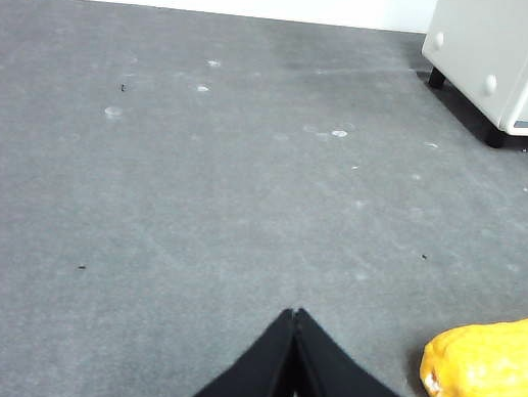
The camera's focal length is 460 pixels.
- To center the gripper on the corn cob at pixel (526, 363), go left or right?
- right
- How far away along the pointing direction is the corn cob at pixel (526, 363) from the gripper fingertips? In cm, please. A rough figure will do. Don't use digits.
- seven centimetres
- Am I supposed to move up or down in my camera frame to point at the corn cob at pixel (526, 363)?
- down
